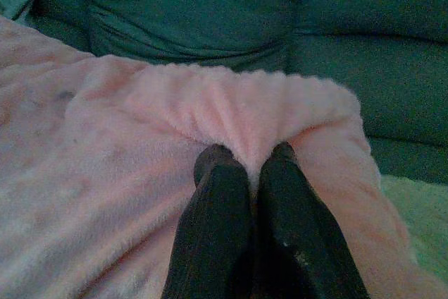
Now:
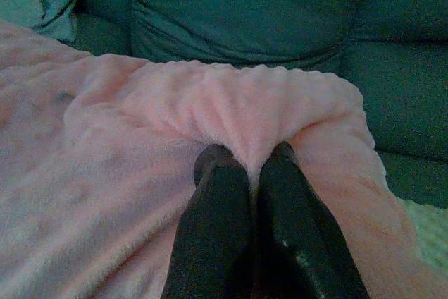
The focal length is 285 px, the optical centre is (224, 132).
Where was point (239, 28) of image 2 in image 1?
[191, 27]
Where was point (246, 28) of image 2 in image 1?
[197, 27]
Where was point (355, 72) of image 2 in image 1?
[300, 64]
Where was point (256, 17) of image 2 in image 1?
[205, 17]
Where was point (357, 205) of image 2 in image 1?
moved
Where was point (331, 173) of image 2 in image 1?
moved
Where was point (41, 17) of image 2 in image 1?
out of view
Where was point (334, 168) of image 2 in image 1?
moved
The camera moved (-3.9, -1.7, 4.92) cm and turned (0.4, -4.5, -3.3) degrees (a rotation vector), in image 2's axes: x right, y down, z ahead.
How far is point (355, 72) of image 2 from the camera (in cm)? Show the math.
Match in image 1: (300, 64)
Lens distortion: small
Without the rotation = (300, 64) rotated by (-0.4, 4.5, 3.3) degrees = (328, 70)
Parallax in x = 328 - 355 = -27 px
Pixels from centre = 328 - 224 = 104 px
Depth = (focal length * move right - pixels from centre * move ahead) / parallax = (285 * (-3.9) - 104 * 4.92) / (-27) = (-1111.5 - 511.68) / (-27) = -1623.18 / (-27) = 60.1 cm
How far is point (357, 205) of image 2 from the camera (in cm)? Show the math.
Match in image 1: it moved, so can't triangulate
Depth ~ 9.8 cm
